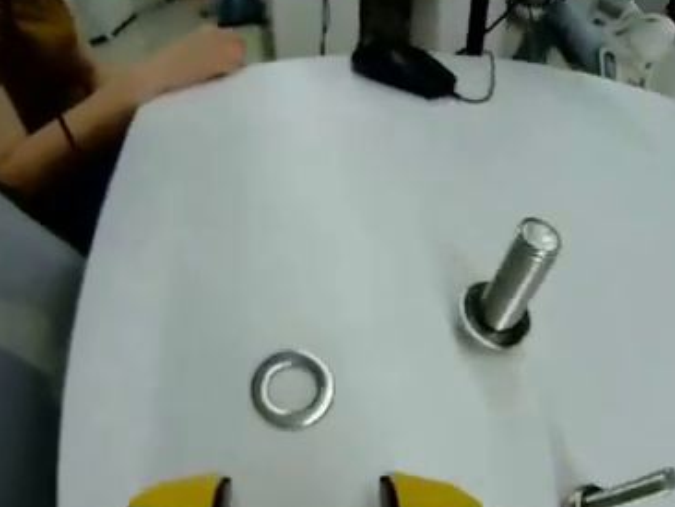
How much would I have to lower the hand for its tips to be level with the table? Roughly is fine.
around 21 millimetres
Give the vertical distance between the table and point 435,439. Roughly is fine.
around 0 millimetres
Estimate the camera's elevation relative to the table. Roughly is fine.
around 159 millimetres
